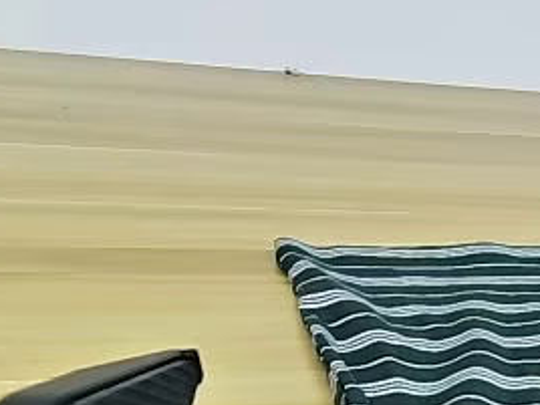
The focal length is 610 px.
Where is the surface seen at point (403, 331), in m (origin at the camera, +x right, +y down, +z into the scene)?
(0.067, 0.065, 0.301)

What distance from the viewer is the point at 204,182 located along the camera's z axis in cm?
49.5

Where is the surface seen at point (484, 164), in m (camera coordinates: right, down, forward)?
(0.203, -0.039, 0.569)

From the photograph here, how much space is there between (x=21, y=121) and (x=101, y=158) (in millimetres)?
113

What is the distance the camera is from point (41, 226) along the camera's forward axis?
414 mm

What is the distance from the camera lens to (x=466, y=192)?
50.0cm

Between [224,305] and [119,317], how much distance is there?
51 mm

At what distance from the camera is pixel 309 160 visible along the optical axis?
55.4cm

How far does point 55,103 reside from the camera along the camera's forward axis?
65.3 cm

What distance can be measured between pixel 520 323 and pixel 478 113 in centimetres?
45.8

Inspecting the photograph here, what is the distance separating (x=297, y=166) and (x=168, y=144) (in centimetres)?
11.4

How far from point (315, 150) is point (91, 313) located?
30.7cm

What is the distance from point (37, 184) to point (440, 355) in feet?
1.046

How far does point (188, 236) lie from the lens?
0.408m

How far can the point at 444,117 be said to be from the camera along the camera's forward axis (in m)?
0.685

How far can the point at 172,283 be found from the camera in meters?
0.353

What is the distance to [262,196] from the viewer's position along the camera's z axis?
18.64 inches

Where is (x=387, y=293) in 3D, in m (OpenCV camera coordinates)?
(0.065, 0.050, 0.338)
